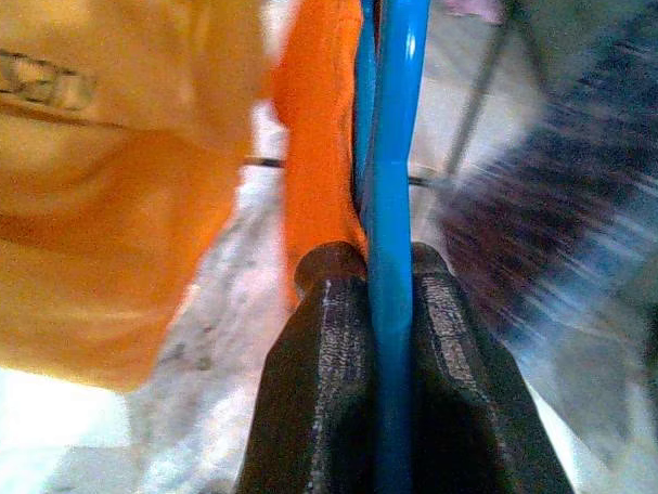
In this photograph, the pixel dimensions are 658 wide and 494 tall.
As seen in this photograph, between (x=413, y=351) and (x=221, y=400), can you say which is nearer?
(x=413, y=351)

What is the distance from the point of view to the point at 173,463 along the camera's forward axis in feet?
2.146

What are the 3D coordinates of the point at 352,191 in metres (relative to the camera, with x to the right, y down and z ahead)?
(0.005, -0.012, 0.098)

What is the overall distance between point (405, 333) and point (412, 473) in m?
0.020

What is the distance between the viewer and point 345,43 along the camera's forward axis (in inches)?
4.39

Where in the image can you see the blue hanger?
(396,146)

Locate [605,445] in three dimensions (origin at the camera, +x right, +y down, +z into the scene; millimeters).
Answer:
(493, 355, 792)

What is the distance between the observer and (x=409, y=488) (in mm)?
65

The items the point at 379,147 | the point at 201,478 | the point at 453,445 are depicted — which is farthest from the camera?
the point at 201,478

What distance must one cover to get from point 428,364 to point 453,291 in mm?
14

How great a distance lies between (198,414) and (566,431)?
63.4cm

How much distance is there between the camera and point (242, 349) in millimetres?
751

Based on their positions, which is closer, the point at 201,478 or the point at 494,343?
the point at 494,343

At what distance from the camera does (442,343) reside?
0.063 metres

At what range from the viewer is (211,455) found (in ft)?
2.193

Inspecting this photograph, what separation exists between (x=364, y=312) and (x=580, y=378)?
3.011ft

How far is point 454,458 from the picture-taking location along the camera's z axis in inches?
2.28

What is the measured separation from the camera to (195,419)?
2.252ft
